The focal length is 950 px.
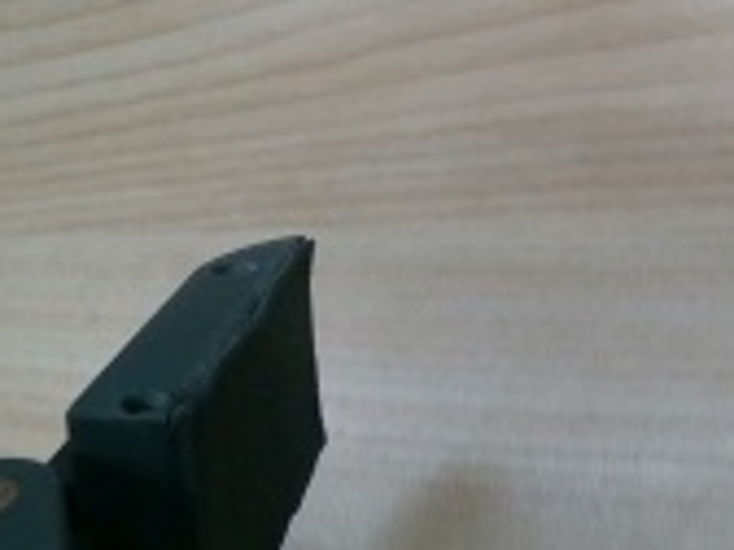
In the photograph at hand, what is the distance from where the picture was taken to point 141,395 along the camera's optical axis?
0.073 m

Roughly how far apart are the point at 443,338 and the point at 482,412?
0.041 feet

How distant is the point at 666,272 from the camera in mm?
120

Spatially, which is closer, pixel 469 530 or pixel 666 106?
pixel 469 530

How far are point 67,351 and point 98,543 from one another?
3.27 inches

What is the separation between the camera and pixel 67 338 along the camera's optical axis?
15.3cm

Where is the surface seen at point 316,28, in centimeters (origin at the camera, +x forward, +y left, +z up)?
(17.0, 0.8, 4.4)

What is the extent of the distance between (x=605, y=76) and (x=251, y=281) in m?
0.075

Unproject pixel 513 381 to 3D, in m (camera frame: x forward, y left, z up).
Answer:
(0.121, -0.019, -0.014)

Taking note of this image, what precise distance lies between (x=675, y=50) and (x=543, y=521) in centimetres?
7.4

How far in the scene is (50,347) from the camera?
0.154 m

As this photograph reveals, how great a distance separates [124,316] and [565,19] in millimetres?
83

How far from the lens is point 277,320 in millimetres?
89

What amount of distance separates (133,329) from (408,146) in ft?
0.162

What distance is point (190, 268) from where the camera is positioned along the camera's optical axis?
0.151 m

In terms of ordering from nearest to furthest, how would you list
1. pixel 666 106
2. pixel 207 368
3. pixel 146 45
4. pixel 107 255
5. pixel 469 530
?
pixel 207 368
pixel 469 530
pixel 666 106
pixel 107 255
pixel 146 45

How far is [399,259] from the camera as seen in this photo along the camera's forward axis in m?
0.138

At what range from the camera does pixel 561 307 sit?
123 mm

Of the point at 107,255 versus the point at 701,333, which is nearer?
the point at 701,333

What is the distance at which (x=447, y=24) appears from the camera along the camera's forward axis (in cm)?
15.9

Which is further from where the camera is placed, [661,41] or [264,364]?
[661,41]

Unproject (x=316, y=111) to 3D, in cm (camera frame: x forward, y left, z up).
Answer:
(15.9, 0.8, 2.7)

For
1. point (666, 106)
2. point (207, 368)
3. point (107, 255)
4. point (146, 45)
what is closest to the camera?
point (207, 368)
